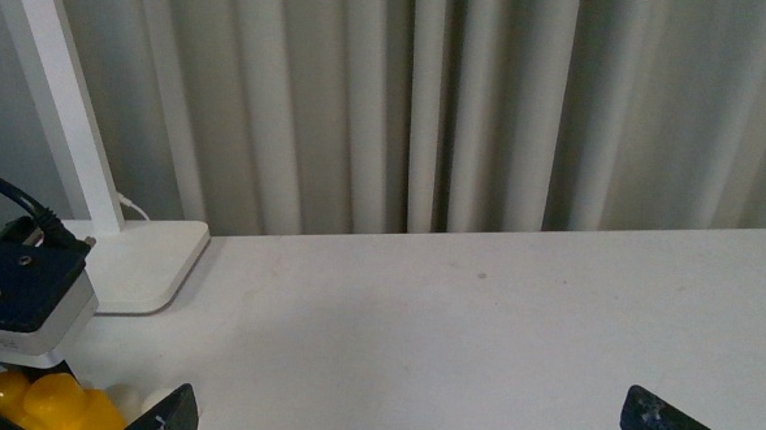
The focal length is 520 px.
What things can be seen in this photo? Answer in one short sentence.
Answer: There is a white table, a grey curtain, a white stand with a flat base, a dark and silver device with black cables, a shiny yellow-orange object, and two dark gripper tips.
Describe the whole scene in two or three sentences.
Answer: A mostly bare white tabletop stretches in front of a hanging grey curtain. On the left are a white stand, a boxy device with black cables and something shiny and yellow-orange. Dark gripper tips poke in at the bottom edge, spread well apart.
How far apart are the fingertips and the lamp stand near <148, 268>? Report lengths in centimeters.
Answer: 41.8 cm
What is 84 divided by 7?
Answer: 84 divided by 7 is 12.
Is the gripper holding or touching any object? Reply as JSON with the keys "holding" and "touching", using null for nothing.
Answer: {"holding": null, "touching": null}
